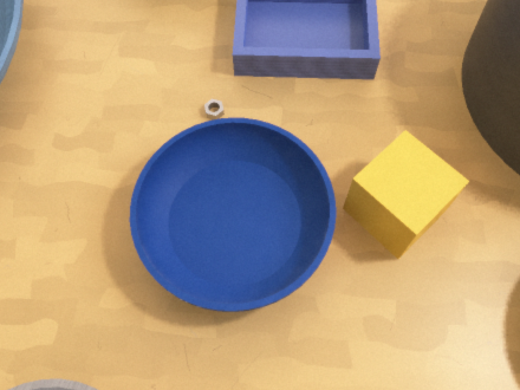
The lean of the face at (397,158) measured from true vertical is 90°.
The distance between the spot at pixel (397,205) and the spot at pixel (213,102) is 115 mm.
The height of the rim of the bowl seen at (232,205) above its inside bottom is 18 mm.
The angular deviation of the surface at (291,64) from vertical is 0°.
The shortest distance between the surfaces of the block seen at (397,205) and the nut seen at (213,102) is 81 mm.
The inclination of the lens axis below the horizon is 67°.
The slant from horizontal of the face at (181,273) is 38°.
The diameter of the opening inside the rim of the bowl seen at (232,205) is 88 mm.
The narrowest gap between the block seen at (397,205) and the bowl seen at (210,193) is 7 mm.
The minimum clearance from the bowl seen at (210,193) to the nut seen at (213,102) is 19 mm.
